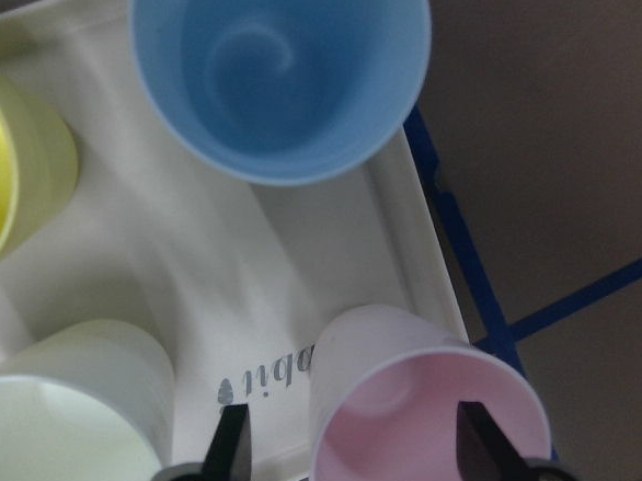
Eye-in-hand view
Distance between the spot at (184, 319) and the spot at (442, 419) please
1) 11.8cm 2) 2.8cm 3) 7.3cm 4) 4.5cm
1
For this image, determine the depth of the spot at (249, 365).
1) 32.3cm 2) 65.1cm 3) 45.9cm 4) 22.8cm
4
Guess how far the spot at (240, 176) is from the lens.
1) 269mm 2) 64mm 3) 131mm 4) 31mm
3
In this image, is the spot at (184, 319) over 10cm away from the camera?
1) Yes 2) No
1
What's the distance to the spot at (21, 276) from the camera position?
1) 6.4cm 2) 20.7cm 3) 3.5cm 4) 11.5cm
2
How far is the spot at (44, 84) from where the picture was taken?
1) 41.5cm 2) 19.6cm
2
